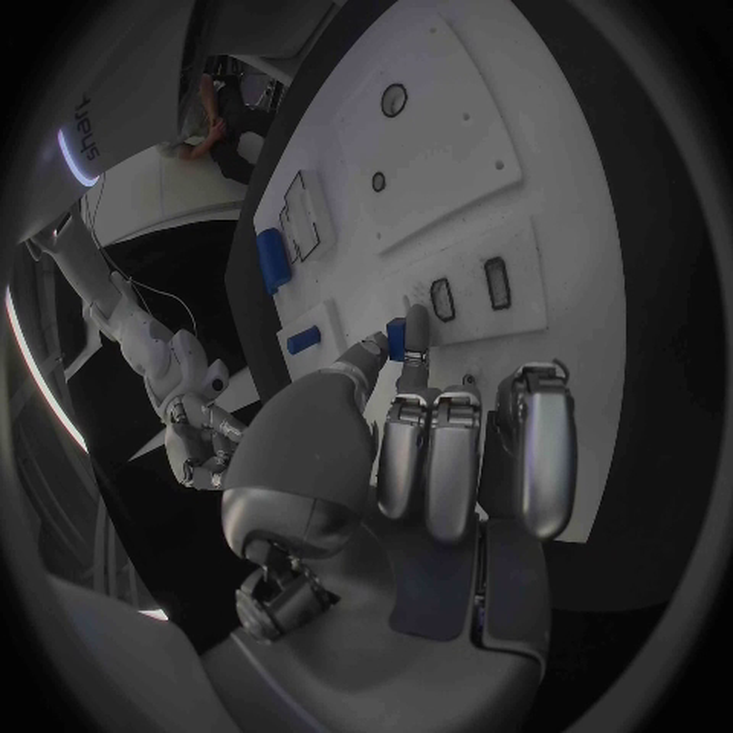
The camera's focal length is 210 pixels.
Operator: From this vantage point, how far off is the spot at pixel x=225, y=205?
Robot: roughly 102.9 cm
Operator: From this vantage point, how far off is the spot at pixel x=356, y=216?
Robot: roughly 16.1 cm
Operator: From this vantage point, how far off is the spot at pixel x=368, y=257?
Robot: roughly 16.7 cm
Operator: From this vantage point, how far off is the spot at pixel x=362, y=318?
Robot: roughly 19.4 cm
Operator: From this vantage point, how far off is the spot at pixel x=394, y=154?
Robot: roughly 11.4 cm
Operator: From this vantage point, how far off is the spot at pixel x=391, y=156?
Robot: roughly 11.6 cm
